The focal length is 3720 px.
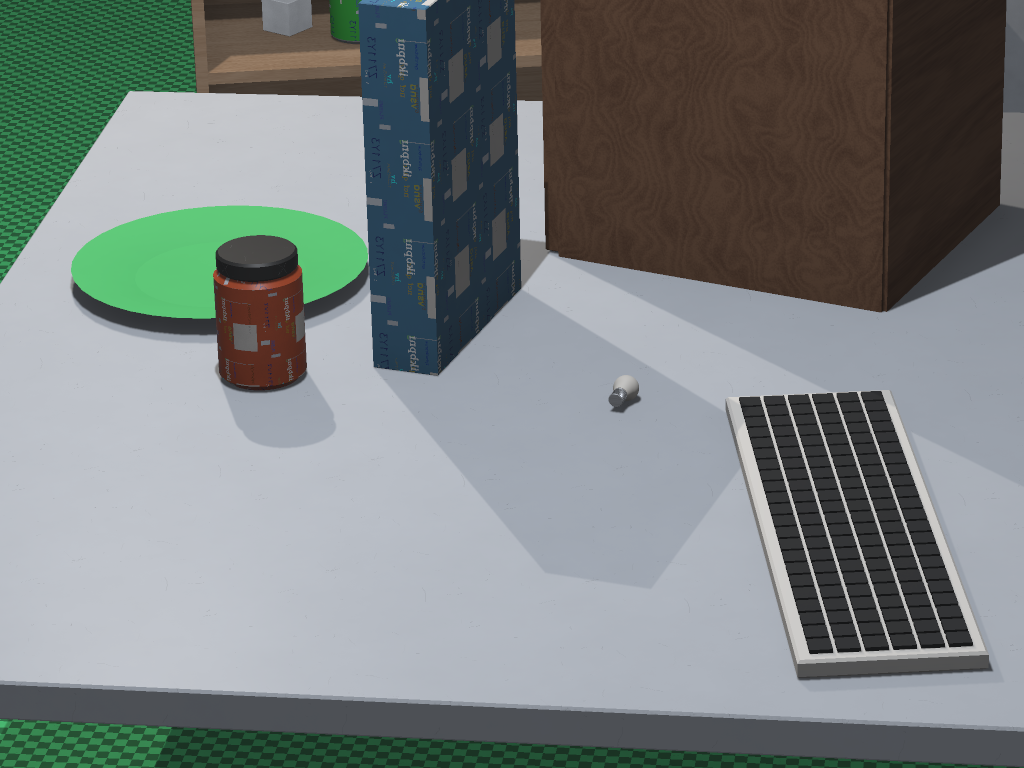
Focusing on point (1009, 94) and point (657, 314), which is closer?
point (657, 314)

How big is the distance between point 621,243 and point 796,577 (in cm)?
62.6

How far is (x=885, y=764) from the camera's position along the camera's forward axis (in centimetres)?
360.3

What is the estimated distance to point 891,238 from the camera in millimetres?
3059

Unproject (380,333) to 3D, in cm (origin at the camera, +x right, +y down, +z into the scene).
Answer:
(-10.5, -4.1, 298.4)

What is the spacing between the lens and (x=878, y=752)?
246.4 cm

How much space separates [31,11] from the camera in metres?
5.769

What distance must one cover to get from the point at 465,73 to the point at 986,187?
0.546m

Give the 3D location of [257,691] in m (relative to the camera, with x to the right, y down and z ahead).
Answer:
(-0.172, 0.208, 2.512)

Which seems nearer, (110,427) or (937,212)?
(110,427)

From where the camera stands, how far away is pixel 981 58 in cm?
318.1

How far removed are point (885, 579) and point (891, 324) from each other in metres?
0.491

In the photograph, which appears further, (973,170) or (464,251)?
(973,170)

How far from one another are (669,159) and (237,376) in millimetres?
426

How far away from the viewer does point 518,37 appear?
164.00 inches

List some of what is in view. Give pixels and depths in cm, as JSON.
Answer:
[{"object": "box", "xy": [439, 174], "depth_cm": 292.7}, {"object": "bulb", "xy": [623, 390], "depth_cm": 291.1}]

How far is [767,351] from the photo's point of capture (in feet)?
9.878

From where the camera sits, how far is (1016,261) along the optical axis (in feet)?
10.407
